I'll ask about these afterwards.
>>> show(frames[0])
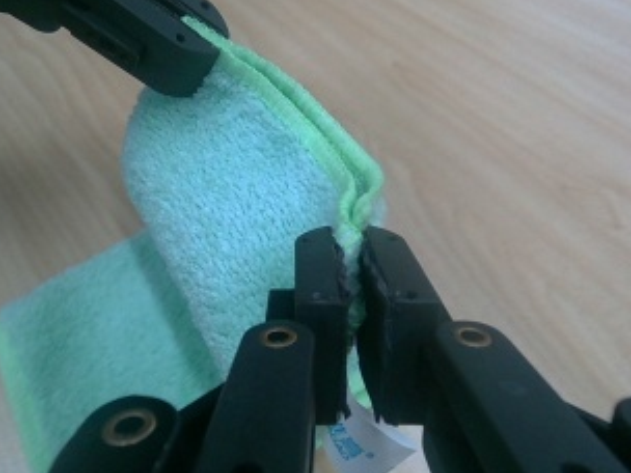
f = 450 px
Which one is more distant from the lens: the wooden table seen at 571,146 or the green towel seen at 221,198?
The wooden table.
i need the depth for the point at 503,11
30.6 cm.
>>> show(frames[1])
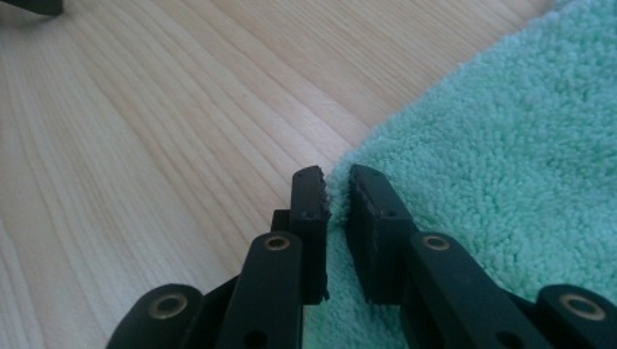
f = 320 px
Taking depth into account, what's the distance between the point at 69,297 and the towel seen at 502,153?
16.1 cm.
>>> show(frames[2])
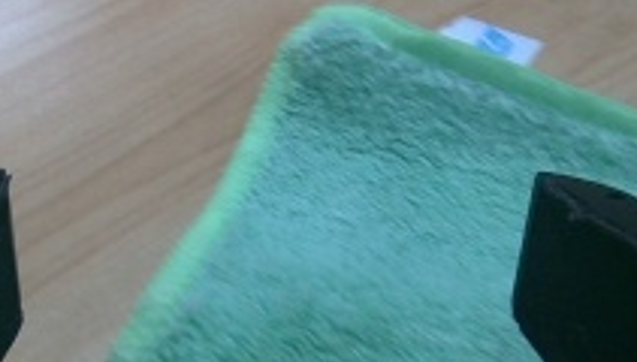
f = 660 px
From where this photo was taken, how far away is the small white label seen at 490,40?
20.8 cm.
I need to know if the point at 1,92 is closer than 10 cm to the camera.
No.
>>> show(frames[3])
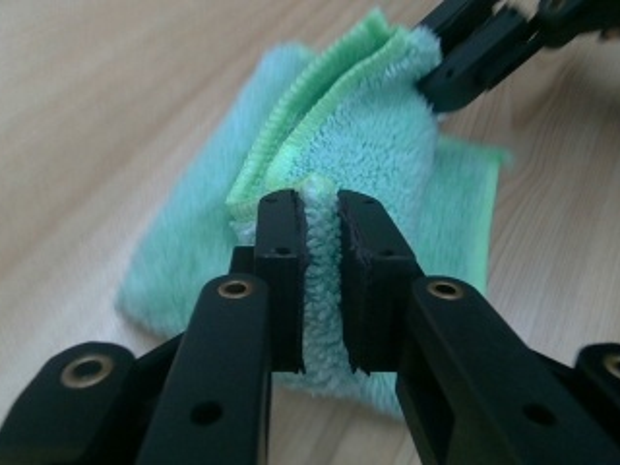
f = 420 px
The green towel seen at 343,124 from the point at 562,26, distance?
8.1 cm.
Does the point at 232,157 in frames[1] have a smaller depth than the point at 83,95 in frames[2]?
Yes.
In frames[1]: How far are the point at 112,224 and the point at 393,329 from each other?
11.4 cm.
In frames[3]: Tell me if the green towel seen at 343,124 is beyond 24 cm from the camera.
No.
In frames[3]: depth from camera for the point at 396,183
14.8 cm.
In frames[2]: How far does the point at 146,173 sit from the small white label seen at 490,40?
11.2 cm.
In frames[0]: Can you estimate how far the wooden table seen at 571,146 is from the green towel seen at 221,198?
20.1 cm.
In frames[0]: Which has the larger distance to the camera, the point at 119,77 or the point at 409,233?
The point at 119,77.
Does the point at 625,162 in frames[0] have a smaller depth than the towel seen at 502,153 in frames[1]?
No.
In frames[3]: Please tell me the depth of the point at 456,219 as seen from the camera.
18.1 cm.
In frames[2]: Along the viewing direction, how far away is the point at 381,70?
18.6 cm.
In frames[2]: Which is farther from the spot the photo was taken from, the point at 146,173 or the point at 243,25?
The point at 243,25.
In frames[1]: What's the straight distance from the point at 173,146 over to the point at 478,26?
14.4 cm.
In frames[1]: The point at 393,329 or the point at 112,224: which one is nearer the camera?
The point at 393,329.
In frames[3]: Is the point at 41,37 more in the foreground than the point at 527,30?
No.
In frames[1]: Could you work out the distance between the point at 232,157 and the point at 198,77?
5.1 cm.
